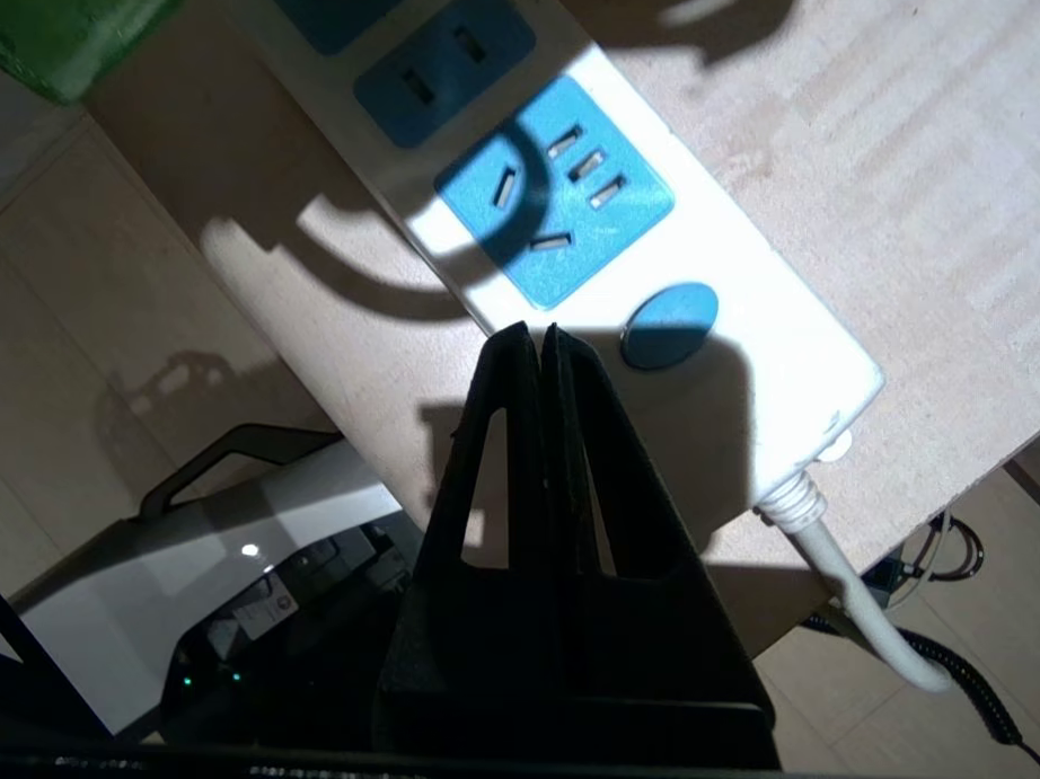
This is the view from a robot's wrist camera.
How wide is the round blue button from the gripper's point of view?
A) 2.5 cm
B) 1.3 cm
B)
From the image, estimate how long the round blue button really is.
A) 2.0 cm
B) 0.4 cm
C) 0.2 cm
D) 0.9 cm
A)
